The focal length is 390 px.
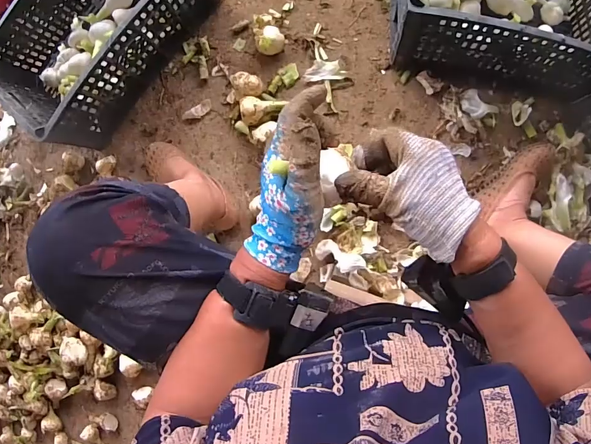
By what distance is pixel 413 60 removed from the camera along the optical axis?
65.3 centimetres

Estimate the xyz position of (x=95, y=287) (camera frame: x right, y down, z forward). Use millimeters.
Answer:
(-168, 54, 290)

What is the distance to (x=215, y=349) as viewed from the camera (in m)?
0.310

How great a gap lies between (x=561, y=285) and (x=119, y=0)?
3.119 feet

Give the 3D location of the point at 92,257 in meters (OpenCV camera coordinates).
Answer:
(-0.170, 0.029, 0.291)

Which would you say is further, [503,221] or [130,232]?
[503,221]

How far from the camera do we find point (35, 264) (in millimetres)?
278

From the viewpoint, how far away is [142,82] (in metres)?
0.717

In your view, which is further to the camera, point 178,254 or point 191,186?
point 191,186

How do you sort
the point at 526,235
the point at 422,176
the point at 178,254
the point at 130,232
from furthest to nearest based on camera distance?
1. the point at 526,235
2. the point at 178,254
3. the point at 130,232
4. the point at 422,176

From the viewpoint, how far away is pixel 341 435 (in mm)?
214

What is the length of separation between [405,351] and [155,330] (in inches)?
8.57

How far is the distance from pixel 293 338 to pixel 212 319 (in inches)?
3.06

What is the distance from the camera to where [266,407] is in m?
0.239

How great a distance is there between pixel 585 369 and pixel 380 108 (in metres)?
0.555

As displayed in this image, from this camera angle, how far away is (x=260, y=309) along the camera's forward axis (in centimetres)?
31.8

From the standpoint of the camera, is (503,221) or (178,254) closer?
(178,254)

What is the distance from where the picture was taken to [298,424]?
223 millimetres

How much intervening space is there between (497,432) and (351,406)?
4.03 inches

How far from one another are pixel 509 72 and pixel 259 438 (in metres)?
0.720

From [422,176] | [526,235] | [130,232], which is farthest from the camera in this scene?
[526,235]

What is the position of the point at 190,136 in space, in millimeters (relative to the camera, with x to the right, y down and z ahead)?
(-206, -169, 727)

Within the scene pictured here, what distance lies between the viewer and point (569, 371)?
262 mm
